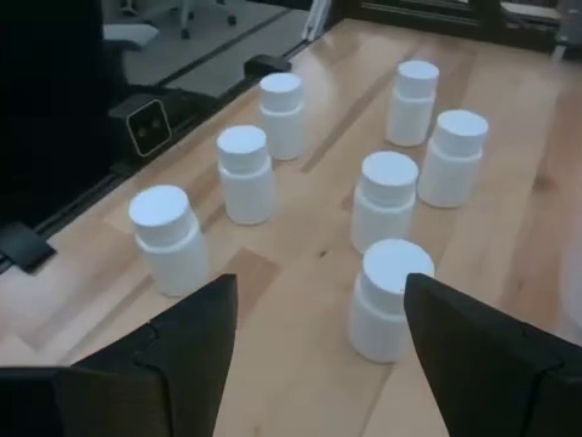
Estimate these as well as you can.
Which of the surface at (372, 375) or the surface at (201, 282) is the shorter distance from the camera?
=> the surface at (372, 375)
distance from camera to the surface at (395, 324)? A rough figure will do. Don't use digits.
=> twenty centimetres
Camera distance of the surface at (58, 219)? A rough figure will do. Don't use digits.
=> thirty-three centimetres
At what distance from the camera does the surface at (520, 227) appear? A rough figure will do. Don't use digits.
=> thirty-one centimetres
